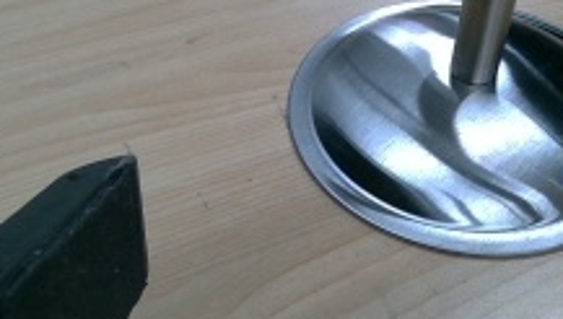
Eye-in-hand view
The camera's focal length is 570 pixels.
For this image, determine the depth of point (346, 177).
[A] 208 millimetres
[B] 63 millimetres
[C] 115 millimetres
[D] 35 millimetres
=> A
Tell me if point (390, 206) is farther away than point (151, 24).
[A] Yes
[B] No
=> B
Distance of point (390, 206) relative to point (346, 177)?
=> 20 millimetres
depth check: point (323, 118) vs point (478, 234), which is farther
[A] point (478, 234)
[B] point (323, 118)
=> B
How far is point (406, 258) from where the picture was taken?
[A] 883 millimetres
[B] 190 millimetres
[C] 410 millimetres
=> B
